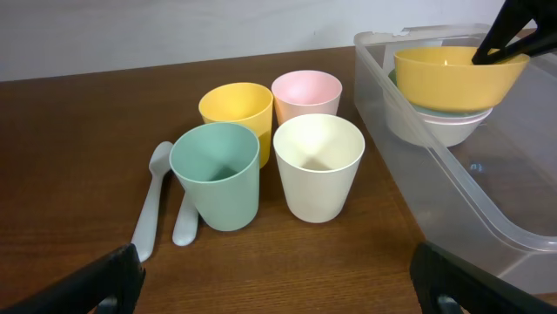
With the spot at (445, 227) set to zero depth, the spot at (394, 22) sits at 36.0 centimetres.
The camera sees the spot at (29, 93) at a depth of 52.5 centimetres.
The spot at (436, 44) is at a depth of 38.3 centimetres.
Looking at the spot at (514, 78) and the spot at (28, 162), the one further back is the spot at (28, 162).
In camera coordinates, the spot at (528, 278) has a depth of 18.3 centimetres.
